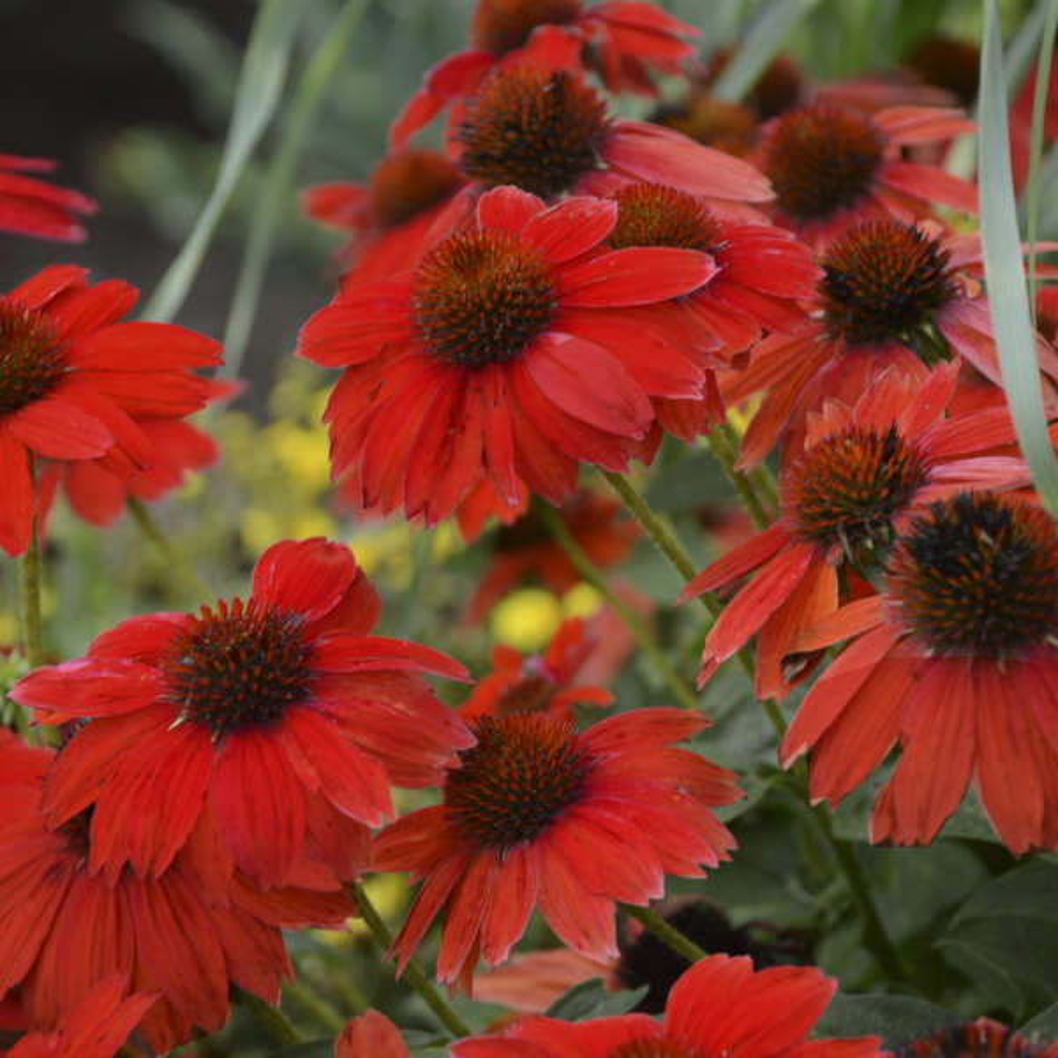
From end to end, how long is the red coneflower at (247, 722)?
Answer: roughly 7.3 cm
I need the width of the flower disc florets at (531, 131).
Answer: roughly 3.3 cm
Is the red coneflower at (247, 722) farther from the camera than the flower stem at (618, 607), or is it the other way around?
Answer: the flower stem
what depth is the flower disc florets at (531, 131) at
Answer: roughly 49.7 cm
